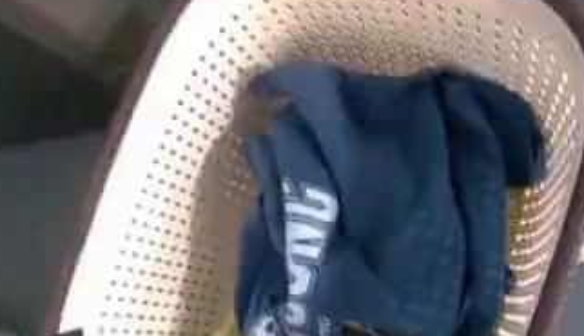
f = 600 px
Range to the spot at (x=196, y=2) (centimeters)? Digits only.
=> 49.3
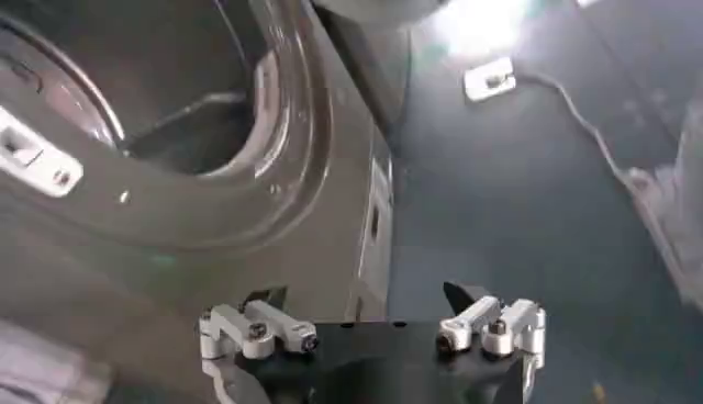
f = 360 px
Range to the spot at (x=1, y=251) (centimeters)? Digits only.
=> 21.3
